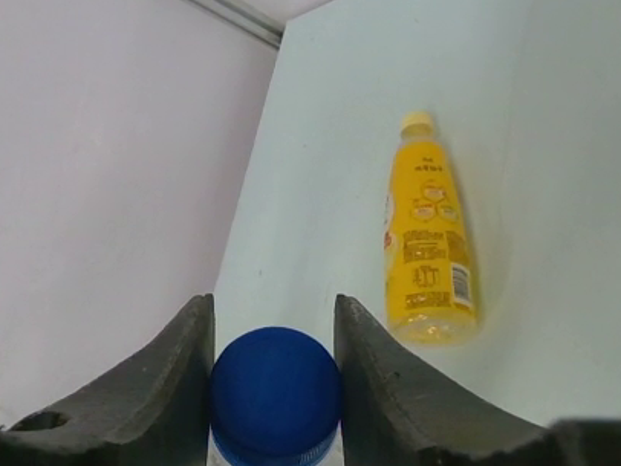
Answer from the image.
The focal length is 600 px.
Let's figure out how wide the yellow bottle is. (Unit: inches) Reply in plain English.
Around 2.5 inches, I'd say.
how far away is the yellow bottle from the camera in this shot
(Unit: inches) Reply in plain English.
Roughly 17.3 inches from the viewpoint.
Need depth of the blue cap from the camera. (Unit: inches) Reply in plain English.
About 4.9 inches from the camera.
